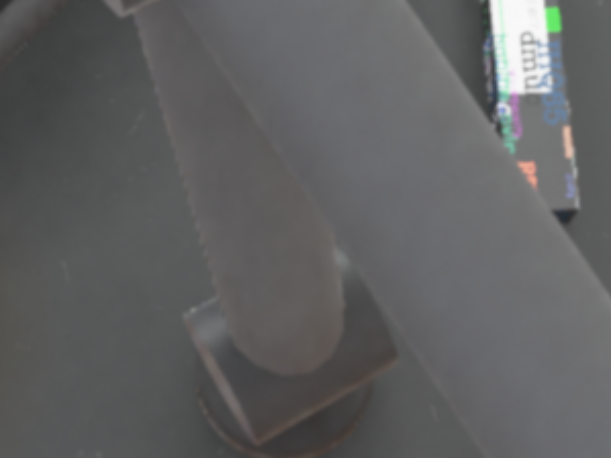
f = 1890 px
Comparing point (x=231, y=395) and the box near (x=528, y=58), the smaller distance from the camera belongs to point (x=231, y=395).
Comparing point (x=505, y=299) and point (x=43, y=162), the smaller distance from the camera belongs to point (x=505, y=299).
Comparing point (x=540, y=295) and point (x=554, y=160), the smaller distance from the camera belongs to point (x=540, y=295).
The distance from point (x=554, y=160) to the box near (x=528, y=58) is 6.9 centimetres.
From the viewpoint of this photo, point (x=507, y=133) is 118.1 centimetres away.
The estimated distance from point (x=133, y=348) to point (x=43, y=162) is 13.2 centimetres.
The direct distance between point (x=505, y=299) and point (x=540, y=295) works out to 1.1 centimetres.
Point (x=133, y=348) appears at a camera distance of 118.2 centimetres.
